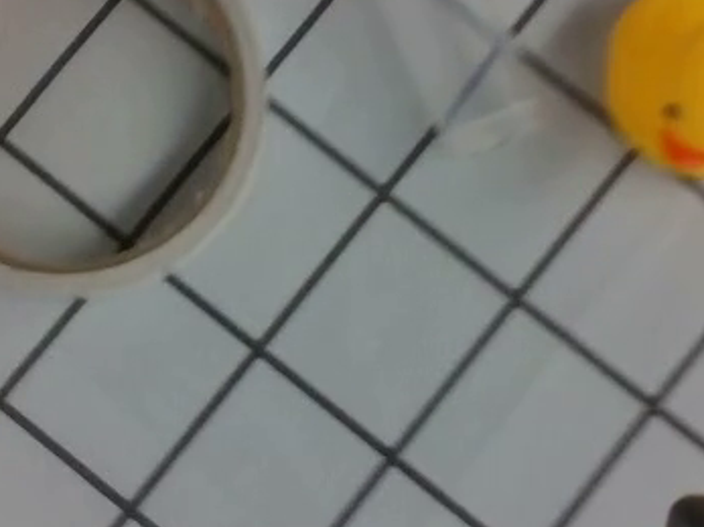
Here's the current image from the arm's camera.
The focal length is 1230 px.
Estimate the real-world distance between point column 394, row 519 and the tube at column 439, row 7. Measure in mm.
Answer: 128
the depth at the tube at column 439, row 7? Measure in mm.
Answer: 314
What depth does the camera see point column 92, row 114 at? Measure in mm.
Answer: 306
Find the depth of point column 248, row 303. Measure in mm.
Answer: 300
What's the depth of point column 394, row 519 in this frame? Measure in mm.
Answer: 295
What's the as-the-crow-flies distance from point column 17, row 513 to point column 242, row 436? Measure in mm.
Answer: 56
